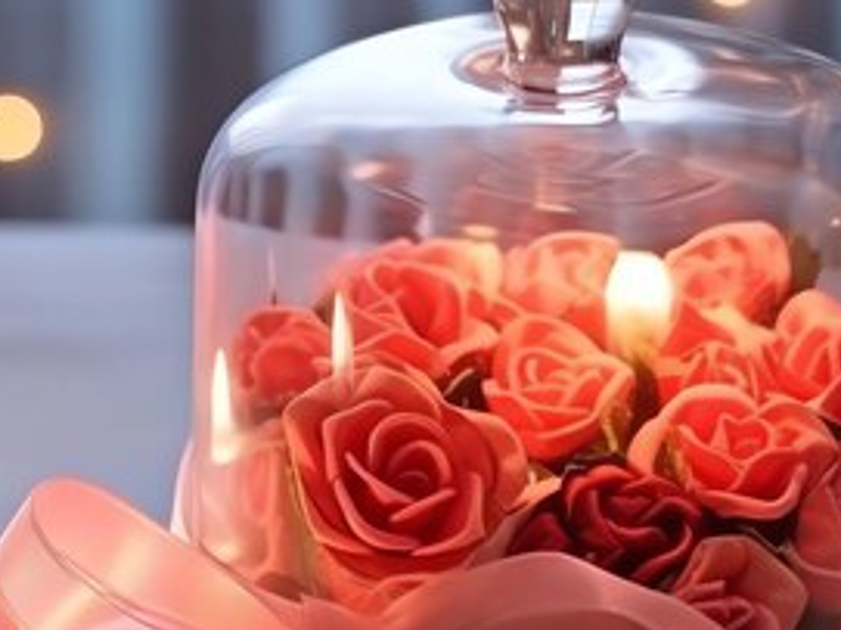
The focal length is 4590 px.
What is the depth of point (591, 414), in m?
0.564
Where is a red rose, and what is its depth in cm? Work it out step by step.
Pixel: (398, 473)
Endpoints: (283, 429), (507, 510)
Apparent size = √((507 - 283)² + (510 - 429)²) = 238 px
True size ≈ 2.9 cm
Depth = focal length · true size / apparent size = 4590 · 2.9 / 238 = 55.9 cm
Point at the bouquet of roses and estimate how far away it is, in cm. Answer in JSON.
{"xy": [591, 476], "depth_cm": 56.5}
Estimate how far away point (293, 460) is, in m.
0.582
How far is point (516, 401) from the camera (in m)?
0.567
